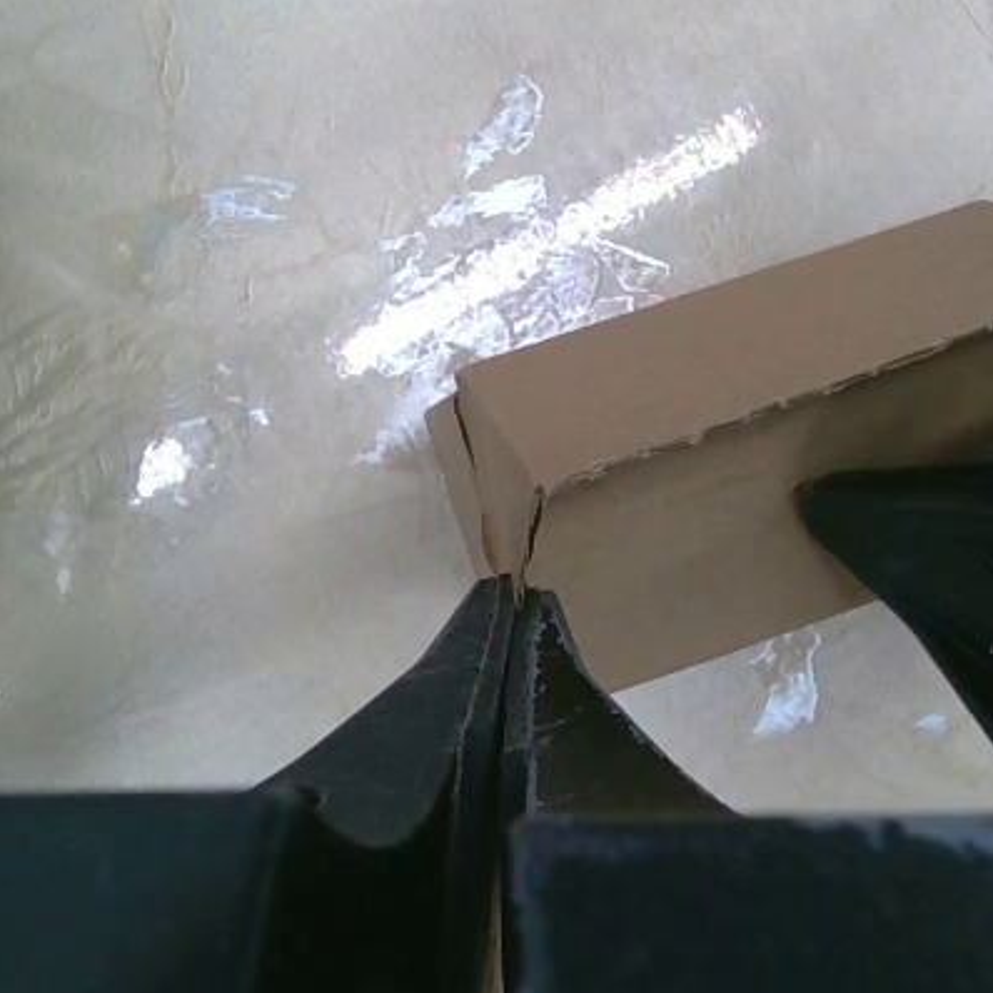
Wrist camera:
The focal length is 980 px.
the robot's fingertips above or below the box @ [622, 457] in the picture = below
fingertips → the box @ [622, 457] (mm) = 35
